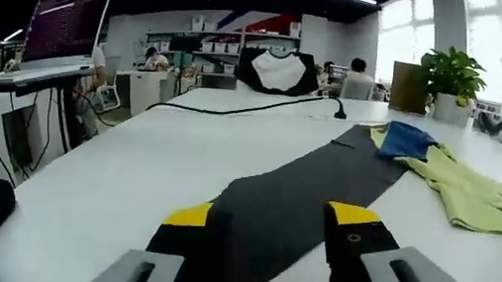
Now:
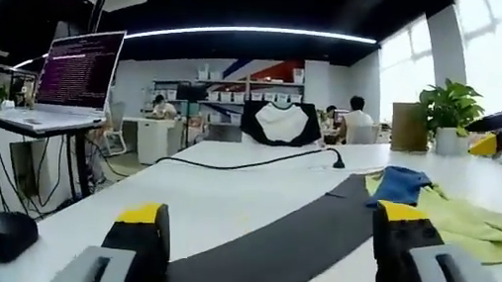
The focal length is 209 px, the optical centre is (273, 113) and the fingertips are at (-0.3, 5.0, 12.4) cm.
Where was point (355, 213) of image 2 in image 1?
[366, 163]
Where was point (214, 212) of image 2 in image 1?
[209, 157]
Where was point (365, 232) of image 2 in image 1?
[380, 184]
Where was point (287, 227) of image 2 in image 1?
[294, 174]
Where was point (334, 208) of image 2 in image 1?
[342, 156]
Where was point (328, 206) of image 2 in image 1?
[335, 154]
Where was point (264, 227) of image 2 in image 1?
[269, 172]
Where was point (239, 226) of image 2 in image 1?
[235, 170]
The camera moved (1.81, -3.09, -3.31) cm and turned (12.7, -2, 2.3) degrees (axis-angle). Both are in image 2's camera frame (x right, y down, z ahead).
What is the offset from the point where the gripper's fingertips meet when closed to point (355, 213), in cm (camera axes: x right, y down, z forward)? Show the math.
In image 1: (366, 163)
Lens distortion: too large to triangulate
Estimated depth ≈ 28.0 cm
Right of the camera ≈ 12.9 cm
Down from the camera ≈ 15.5 cm
Offset = (right, down, depth) − fingertips = (12.9, 15.5, 28.0) − (-0.3, 5.0, 12.4) = (13.2, 10.5, 15.6) cm
Would the fingertips close on that exact spot? no
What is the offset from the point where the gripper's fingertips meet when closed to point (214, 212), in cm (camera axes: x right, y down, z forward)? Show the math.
In image 1: (209, 157)
Lens distortion: too large to triangulate
Estimated depth ≈ 27.8 cm
Right of the camera ≈ -8.8 cm
Down from the camera ≈ 14.8 cm
Offset = (right, down, depth) − fingertips = (-8.8, 14.8, 27.8) − (-0.3, 5.0, 12.4) = (-8.5, 9.8, 15.4) cm
Would the fingertips close on that exact spot? no
